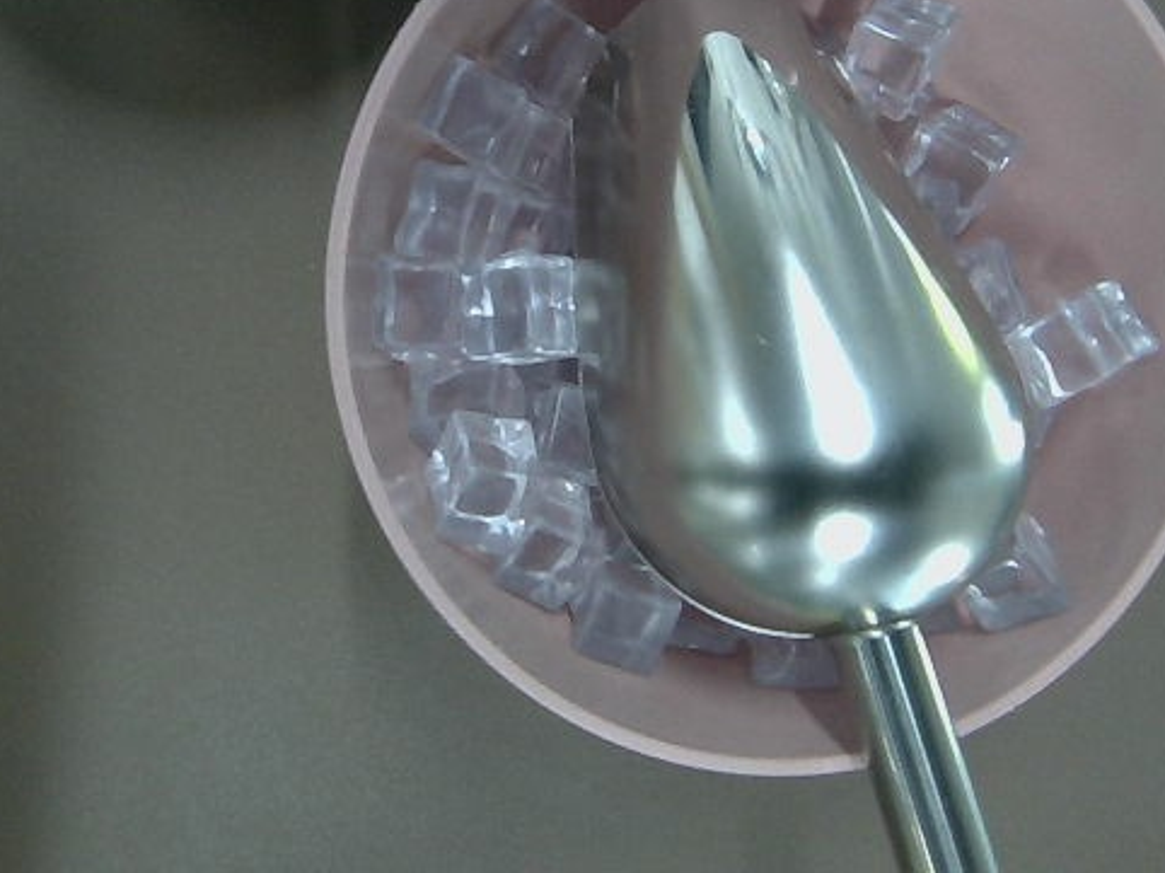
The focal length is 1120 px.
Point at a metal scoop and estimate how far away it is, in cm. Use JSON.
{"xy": [810, 443], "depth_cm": 22.7}
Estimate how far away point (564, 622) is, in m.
0.256
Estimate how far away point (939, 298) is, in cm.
23.7
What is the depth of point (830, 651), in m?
0.258
